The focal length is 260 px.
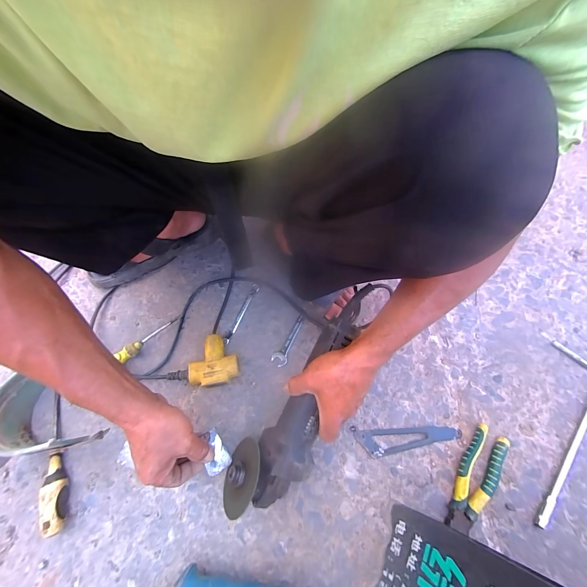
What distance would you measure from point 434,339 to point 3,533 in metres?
0.770

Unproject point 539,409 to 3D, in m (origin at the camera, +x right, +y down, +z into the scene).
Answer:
(0.431, 0.203, 0.462)

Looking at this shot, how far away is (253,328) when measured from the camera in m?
0.518

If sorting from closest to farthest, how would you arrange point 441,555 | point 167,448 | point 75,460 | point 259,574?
1. point 441,555
2. point 167,448
3. point 259,574
4. point 75,460

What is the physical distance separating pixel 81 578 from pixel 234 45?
64.4 centimetres

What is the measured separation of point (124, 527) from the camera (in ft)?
1.291

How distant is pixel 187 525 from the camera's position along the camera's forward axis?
1.299 ft

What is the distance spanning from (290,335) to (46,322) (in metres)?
0.348

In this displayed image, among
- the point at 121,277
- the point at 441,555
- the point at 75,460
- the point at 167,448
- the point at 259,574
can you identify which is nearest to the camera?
the point at 441,555

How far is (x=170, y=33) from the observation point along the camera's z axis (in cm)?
14.3

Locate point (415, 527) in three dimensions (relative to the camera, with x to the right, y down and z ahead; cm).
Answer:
(12.8, 24.7, 27.7)

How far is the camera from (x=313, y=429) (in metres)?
0.360

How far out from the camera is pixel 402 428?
0.448 metres

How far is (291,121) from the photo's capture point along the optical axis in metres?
0.189

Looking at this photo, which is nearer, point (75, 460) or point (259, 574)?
point (259, 574)

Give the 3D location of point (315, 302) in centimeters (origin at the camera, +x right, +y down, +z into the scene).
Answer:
(4.2, 1.6, 50.0)

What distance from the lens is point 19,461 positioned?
42.9cm

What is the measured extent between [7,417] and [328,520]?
527 mm

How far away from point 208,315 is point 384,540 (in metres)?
0.463

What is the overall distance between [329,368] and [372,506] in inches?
10.11

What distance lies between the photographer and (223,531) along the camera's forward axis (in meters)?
0.393

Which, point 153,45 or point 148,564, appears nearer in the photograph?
point 153,45

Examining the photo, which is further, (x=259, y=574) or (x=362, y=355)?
(x=259, y=574)
